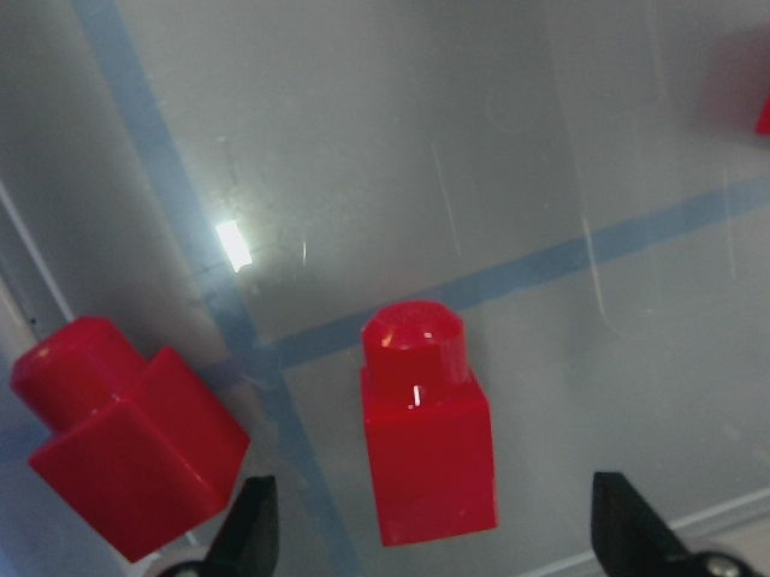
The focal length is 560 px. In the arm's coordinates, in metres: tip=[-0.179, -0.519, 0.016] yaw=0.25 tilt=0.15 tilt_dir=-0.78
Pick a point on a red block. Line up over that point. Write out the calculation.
Red block: at (426, 408)
Spot straight below the gripper: (431, 490)
Offset right in the picture ≈ -0.004 m
Offset up in the picture ≈ 0.035 m
Picture right, in the arm's axes = (cos(yaw), sin(yaw)) = (cos(0.25), sin(0.25)) = (0.969, 0.247)
Picture up, in the arm's axes = (-sin(yaw), cos(yaw)) = (-0.247, 0.969)
Move = offset right · picture right + offset up · picture up = -0.004 · (0.969, 0.247) + 0.035 · (-0.247, 0.969) = (-0.013, 0.033) m
Goal = tip + move = (-0.179, -0.519) + (-0.013, 0.033) = (-0.192, -0.486) m
Length of the move = √((-0.013)² + 0.033²) = 0.035 m
Lined up to begin with (within 0.02 m)? 0.035 ≥ 0.02, so no
